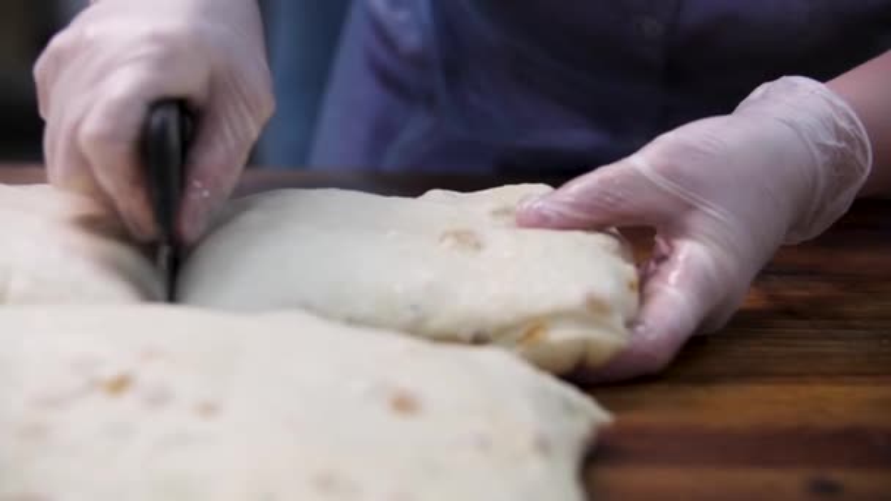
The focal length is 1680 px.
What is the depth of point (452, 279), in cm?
66.8
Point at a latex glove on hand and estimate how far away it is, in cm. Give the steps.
Location: (717, 207)
Edge pixels: (594, 377), (852, 110)
Size in the image = sqrt((852 - 594)**2 + (377 - 110)**2) = 371 px
Actual size ~ 15.8 cm
Depth = focal length * actual size / size in the image = 1680 * 15.8 / 371 = 71.5 cm
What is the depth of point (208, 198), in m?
0.699
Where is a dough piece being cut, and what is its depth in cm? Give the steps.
Location: (425, 268)
Edge pixels: (201, 246), (636, 299)
Size in the image = sqrt((636 - 201)**2 + (299 - 246)**2) = 438 px
Actual size ~ 17.6 cm
Depth = focal length * actual size / size in the image = 1680 * 17.6 / 438 = 67.5 cm
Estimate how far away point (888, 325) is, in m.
0.746
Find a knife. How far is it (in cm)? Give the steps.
Location: (166, 179)
Edge pixels: (166, 100), (167, 301)
Size in the image = sqrt((167 - 166)**2 + (301 - 100)**2) = 201 px
Actual size ~ 8.1 cm
Depth = focal length * actual size / size in the image = 1680 * 8.1 / 201 = 67.7 cm
